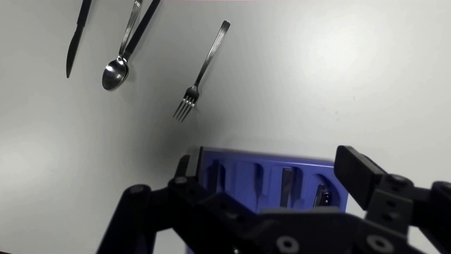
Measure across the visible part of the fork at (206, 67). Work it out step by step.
Real size ~ 20.2 cm
Edges: (178, 120), (230, 24)
Size in pixels = sqrt((230 - 178)**2 + (120 - 24)**2) = 109 px
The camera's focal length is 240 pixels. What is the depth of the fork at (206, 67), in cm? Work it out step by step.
Depth = focal length * real size / size in pixels = 240 * 20.2 / 109 = 44.5 cm
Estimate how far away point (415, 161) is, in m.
0.424
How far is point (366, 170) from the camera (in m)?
0.126
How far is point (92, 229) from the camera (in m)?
0.561
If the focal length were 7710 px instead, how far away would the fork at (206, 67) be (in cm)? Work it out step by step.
Depth = focal length * real size / size in pixels = 7710 * 20.2 / 109 = 1428.8 cm
